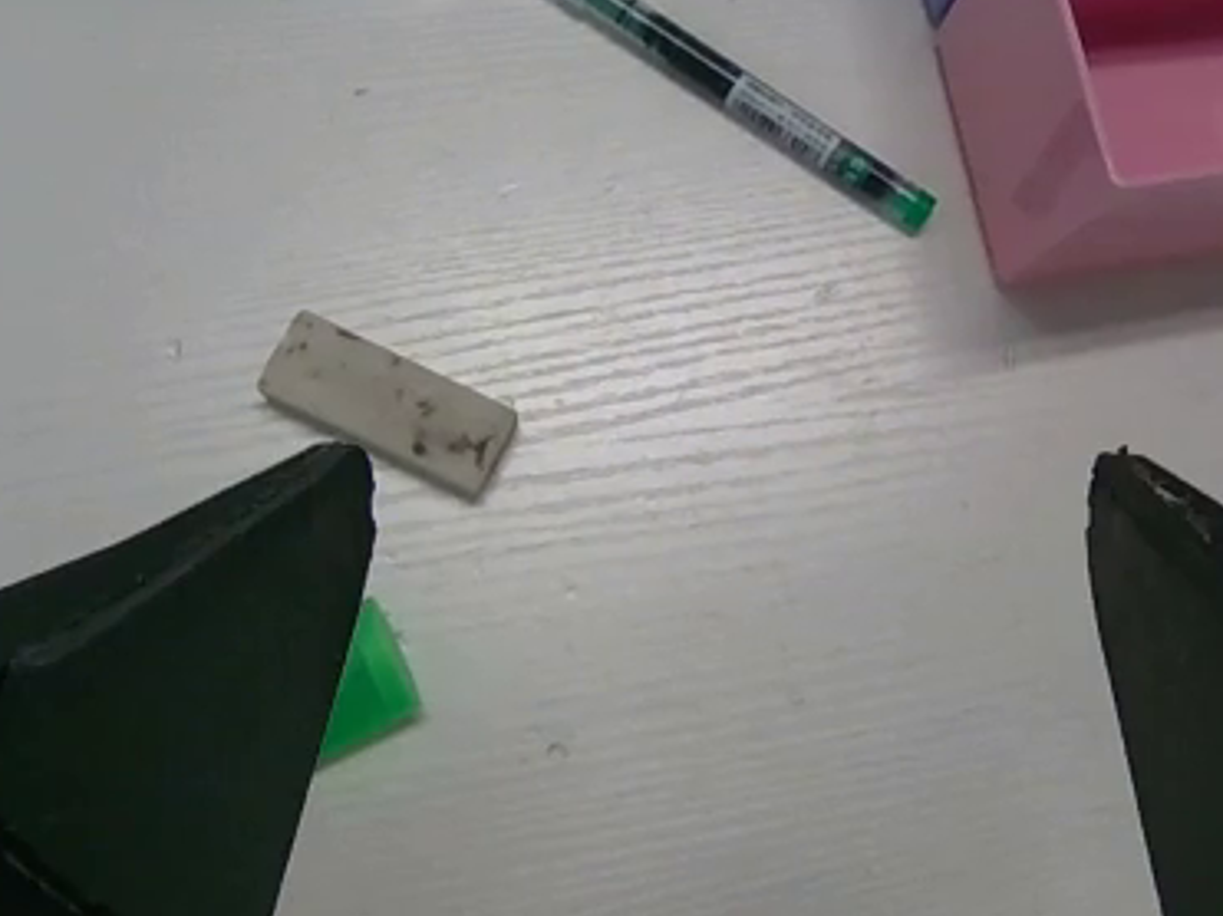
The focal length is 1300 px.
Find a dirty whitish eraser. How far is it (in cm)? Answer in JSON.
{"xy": [337, 380], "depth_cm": 28.5}
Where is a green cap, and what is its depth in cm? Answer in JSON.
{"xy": [380, 700], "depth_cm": 26.8}
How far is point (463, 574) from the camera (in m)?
0.290
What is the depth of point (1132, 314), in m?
0.334
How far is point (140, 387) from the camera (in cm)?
28.8
